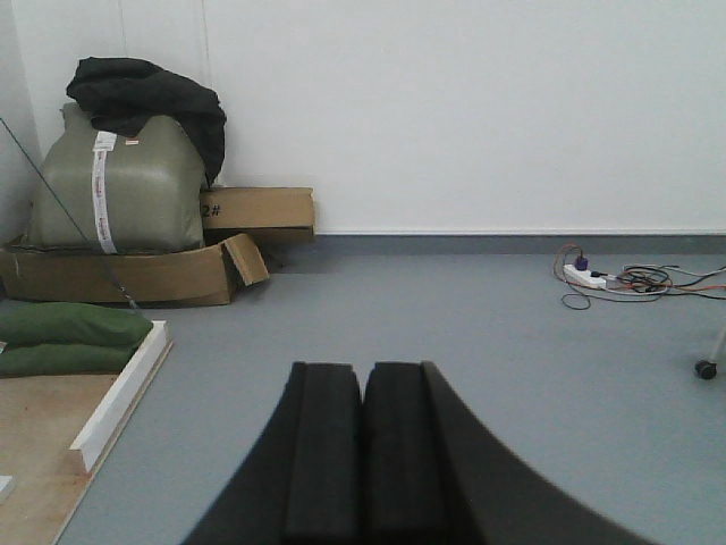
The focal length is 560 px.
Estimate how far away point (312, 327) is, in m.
2.052
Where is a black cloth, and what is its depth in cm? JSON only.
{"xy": [121, 91], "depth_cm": 217.0}
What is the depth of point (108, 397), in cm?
150.6
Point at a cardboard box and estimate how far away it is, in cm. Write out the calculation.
Location: (273, 215)
Opposite edges: (256, 187), (256, 243)
Apparent size = 243 − 187 = 56 px
True size ≈ 24.4 cm
Depth = focal length × true size / apparent size = 560 × 24.4 / 56 = 244.0 cm
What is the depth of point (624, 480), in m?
1.352
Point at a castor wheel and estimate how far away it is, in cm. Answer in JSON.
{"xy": [705, 368], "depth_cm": 175.1}
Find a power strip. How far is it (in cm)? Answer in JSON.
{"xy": [579, 277], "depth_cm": 243.2}
